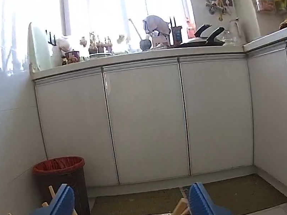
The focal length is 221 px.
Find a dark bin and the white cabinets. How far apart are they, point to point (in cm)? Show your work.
Dark bin: pixel (65, 178), depth ≈ 93.6 cm
White cabinets: pixel (147, 118), depth ≈ 115.9 cm
Offset across the image ≈ 47.2 cm
Depth offset = 115.9 - 93.6 = 22.3 cm
Total distance = sqrt(offset across the image^2 + depth offset^2) = sqrt(47.2^2 + 22.3^2) = 52.2 cm
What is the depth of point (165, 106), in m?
1.143
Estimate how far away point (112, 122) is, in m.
1.170
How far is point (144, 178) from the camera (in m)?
1.228
